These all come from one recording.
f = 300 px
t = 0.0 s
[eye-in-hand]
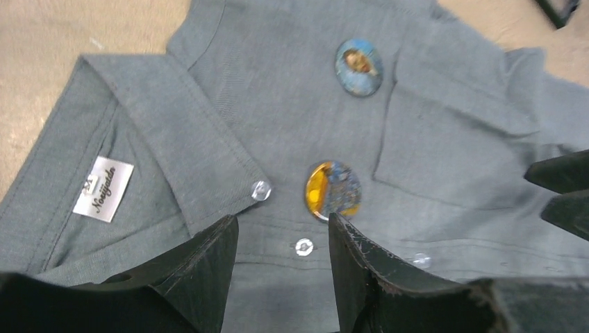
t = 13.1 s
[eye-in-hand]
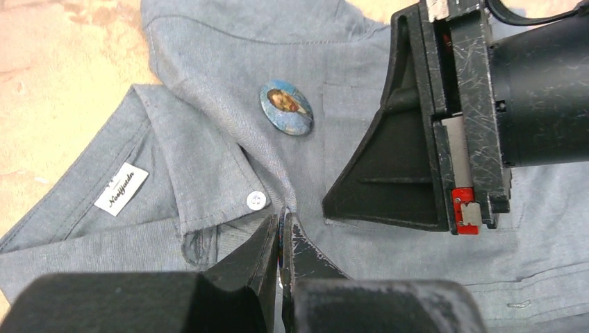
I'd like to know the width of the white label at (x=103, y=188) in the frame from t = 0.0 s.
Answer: 0.022 m, roughly.
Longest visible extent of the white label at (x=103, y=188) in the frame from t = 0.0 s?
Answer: around 0.033 m
